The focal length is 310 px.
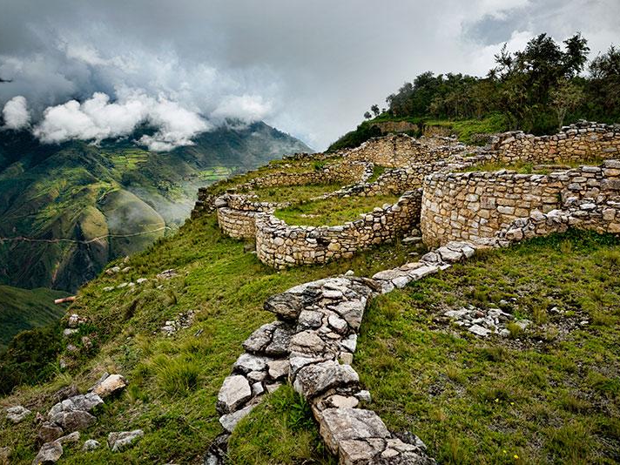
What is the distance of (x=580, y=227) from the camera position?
8.92 meters

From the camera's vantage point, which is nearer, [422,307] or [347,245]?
[422,307]

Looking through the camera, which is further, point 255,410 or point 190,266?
point 190,266

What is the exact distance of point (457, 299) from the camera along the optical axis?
7324mm

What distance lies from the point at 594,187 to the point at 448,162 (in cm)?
672

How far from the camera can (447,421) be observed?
4211mm

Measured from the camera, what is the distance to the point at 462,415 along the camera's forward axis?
14.1 feet

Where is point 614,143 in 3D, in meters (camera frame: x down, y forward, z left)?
(-4.01, 14.04, -13.68)

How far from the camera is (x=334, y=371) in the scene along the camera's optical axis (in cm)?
470

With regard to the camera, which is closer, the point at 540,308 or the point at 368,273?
the point at 540,308

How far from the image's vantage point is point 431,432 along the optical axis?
13.4 feet

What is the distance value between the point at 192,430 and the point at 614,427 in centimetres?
602

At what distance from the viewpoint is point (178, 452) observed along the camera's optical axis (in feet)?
16.4

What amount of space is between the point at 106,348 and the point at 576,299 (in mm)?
13126

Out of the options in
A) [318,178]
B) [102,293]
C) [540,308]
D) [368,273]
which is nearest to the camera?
[540,308]

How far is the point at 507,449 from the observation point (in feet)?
12.4

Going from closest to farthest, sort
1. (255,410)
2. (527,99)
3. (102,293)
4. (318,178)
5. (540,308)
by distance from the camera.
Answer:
(255,410), (540,308), (102,293), (318,178), (527,99)

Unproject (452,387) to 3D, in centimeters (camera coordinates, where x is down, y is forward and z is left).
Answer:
(241, 484, -221)

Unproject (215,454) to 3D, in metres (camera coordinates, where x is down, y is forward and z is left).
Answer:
(3.12, 4.38, 1.33)

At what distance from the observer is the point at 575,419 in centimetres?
410

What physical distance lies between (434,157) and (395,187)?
22.4 feet

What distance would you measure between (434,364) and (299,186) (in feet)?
68.9

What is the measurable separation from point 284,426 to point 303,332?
1.81 metres
